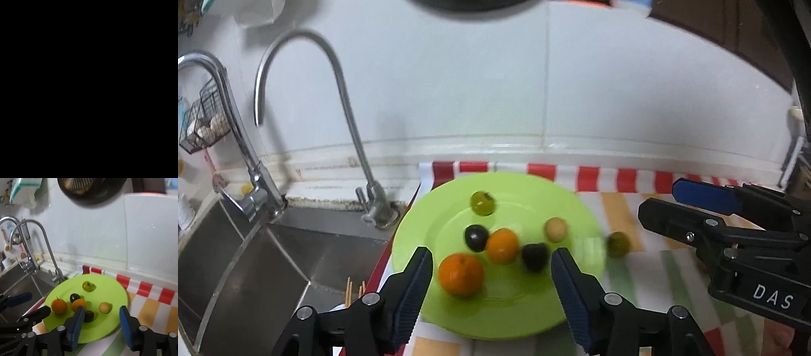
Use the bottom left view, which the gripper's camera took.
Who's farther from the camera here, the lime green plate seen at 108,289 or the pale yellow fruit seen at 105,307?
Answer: The lime green plate
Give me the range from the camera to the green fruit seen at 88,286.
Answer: Approximately 28.2 centimeters
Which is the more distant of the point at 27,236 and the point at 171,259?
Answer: The point at 27,236
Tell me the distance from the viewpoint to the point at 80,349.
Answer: Approximately 15.6 centimeters
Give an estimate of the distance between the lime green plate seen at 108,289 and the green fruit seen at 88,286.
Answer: Approximately 5.7 centimeters
